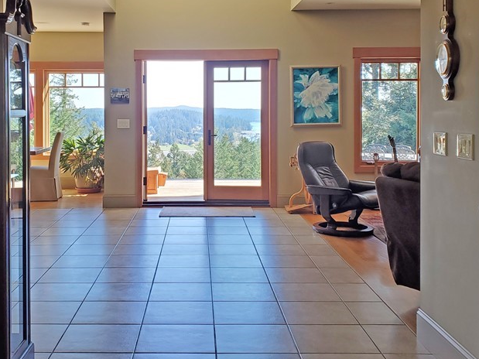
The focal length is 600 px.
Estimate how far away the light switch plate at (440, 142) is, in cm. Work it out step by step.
Endpoints: (440, 131), (440, 155)
Actual size ≈ 13.2 cm
Size in pixels = 155 - 131 = 24 px
Distance = focal length * actual size / size in pixels = 600 * 13.2 / 24 = 330.0 cm
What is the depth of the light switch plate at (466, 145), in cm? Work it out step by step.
Endpoints: (465, 133), (465, 159)
Actual size ≈ 13.2 cm
Size in pixels = 159 - 133 = 26 px
Distance = focal length * actual size / size in pixels = 600 * 13.2 / 26 = 304.6 cm
